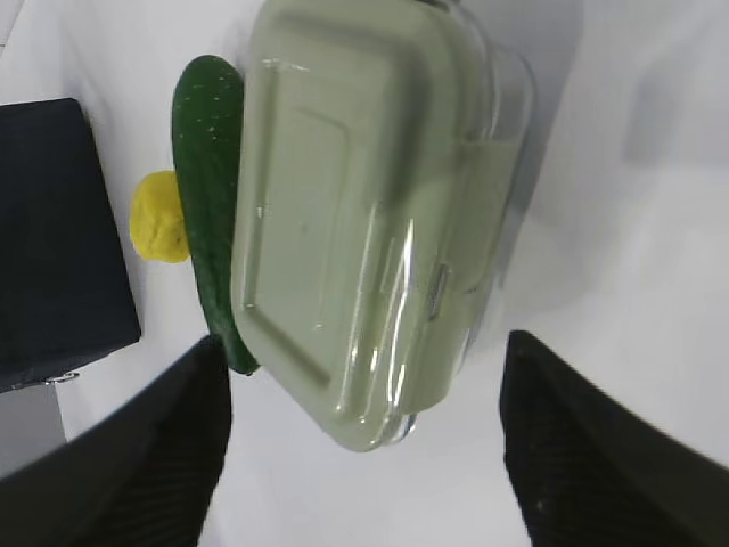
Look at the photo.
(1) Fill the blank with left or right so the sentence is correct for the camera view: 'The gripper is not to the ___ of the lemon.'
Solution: Left.
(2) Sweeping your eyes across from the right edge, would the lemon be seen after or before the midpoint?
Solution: After.
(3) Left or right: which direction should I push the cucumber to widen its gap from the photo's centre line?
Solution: Left.
